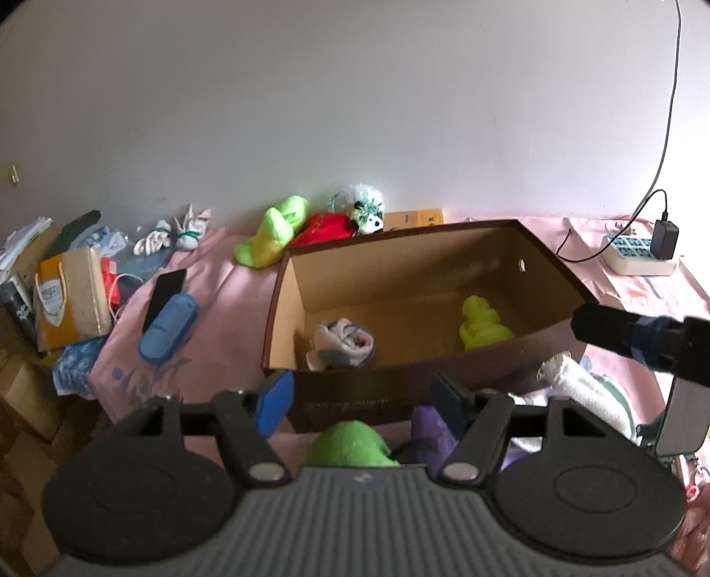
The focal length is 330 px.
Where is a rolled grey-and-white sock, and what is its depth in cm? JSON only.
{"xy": [342, 344], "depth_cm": 35.8}
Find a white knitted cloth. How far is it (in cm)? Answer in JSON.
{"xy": [586, 391], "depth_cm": 22.1}
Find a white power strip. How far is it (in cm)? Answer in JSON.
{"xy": [639, 258], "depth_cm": 43.0}
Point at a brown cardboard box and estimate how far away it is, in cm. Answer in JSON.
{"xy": [355, 402], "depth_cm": 27.6}
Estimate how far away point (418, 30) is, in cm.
45.7
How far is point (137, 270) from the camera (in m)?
0.633
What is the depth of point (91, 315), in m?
0.491
